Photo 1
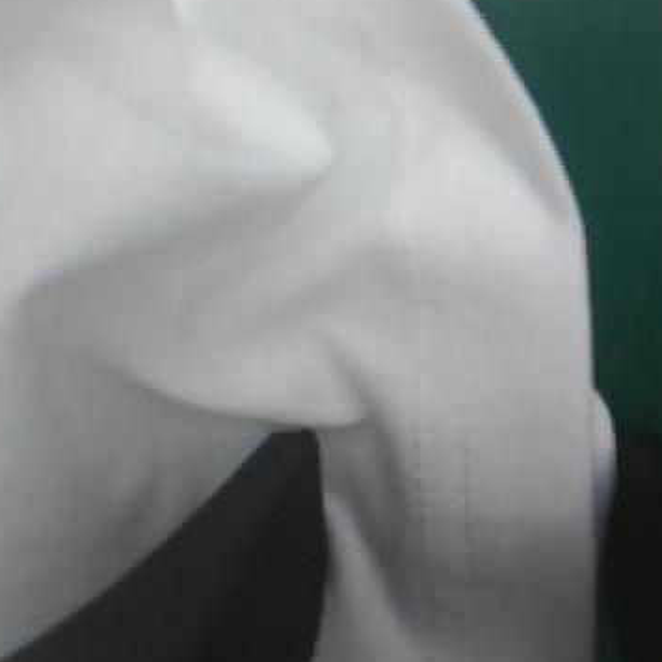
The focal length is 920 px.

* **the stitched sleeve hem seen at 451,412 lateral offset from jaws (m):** left: 0.001
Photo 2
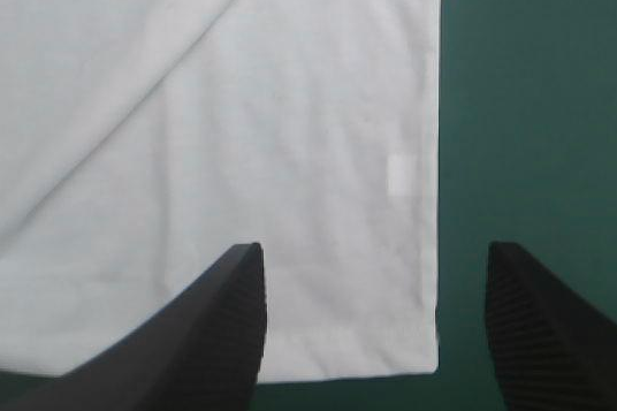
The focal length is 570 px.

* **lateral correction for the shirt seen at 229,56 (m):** left: 0.065
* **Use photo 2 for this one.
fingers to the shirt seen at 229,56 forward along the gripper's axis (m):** 0.157
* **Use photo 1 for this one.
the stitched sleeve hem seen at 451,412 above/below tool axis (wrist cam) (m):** up: 0.013
